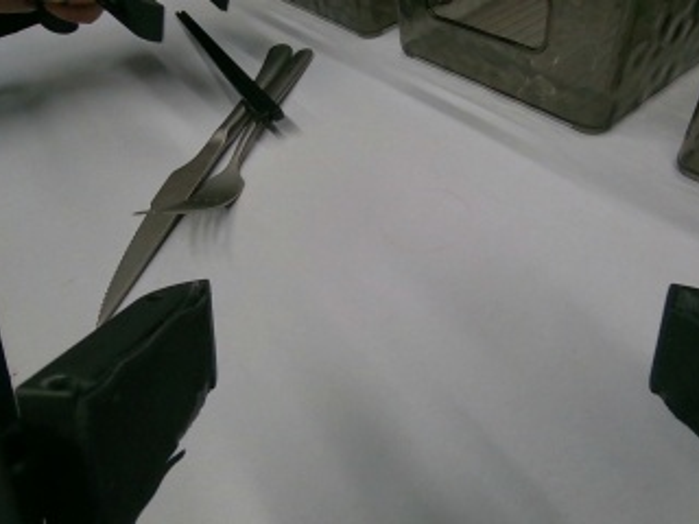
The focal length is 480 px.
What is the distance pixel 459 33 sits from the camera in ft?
0.825

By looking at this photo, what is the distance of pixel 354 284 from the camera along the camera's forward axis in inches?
7.35

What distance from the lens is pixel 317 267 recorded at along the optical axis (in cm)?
19.7

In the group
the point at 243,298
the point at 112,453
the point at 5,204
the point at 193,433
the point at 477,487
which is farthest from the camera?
the point at 5,204

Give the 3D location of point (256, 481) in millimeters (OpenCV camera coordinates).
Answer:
(-28, 66, 145)

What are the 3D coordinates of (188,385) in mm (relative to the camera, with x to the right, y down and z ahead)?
(-25, 20, 77)

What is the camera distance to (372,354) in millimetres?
164

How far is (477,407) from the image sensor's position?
0.143 m

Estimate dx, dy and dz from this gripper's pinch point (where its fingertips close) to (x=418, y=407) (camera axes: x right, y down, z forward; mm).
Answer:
(5, 39, 37)

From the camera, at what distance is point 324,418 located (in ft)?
0.501

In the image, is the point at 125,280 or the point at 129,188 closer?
the point at 125,280

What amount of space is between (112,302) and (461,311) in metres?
0.146

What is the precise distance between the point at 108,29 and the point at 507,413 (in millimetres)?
470

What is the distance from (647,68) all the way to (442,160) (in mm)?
103

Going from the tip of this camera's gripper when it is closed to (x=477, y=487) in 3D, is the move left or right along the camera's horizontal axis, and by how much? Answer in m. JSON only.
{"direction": "right", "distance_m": 0.018}

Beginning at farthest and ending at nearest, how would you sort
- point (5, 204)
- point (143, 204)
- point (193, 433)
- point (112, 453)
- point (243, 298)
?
point (5, 204) > point (143, 204) > point (243, 298) > point (193, 433) > point (112, 453)

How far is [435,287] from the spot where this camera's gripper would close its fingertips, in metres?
0.067

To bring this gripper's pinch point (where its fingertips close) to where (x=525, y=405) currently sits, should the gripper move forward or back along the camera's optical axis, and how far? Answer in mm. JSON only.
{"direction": "forward", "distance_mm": 29}

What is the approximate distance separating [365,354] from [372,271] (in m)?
0.037

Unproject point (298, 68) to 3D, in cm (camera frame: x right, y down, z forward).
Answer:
(-3.3, -12.5, 31.1)

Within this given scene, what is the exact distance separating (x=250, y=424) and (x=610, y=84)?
20.3cm

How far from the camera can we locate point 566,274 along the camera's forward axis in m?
0.167

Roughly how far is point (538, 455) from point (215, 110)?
265 mm

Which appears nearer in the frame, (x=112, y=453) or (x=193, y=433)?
(x=112, y=453)

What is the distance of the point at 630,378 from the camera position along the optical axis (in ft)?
0.451

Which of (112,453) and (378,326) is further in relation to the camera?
(378,326)

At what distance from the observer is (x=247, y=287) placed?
0.198m
